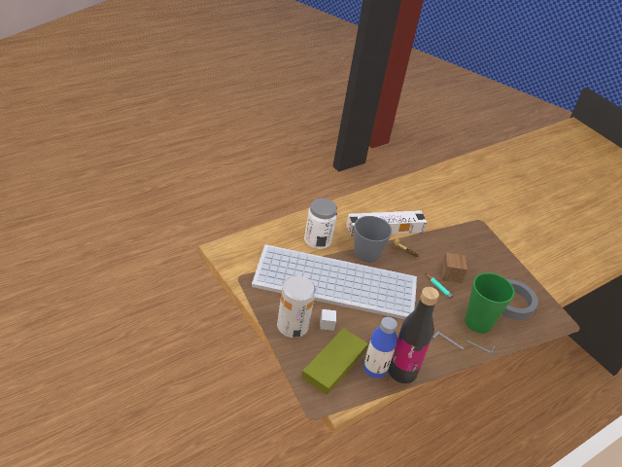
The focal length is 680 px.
Answer this for the image: the jar at <321, 223> closer to the camera than the box at <334, 361>? -> No.
Work out how far the can at <295, 306> is from the camera's viewpoint. -> 1.32m.
how much further back is pixel <424, 188> compared to pixel <274, 280> -> 0.35m.
Judging from the image, how far is the can at <295, 306> from the box at <334, 361>? -> 0.13m.
Order pixel <181, 227> and pixel <320, 261> by distance to the camera: which is closest? -> Pixel <320, 261>.
Quick check: how far is pixel <335, 58> from the block at <454, 268>? -> 2.63m.
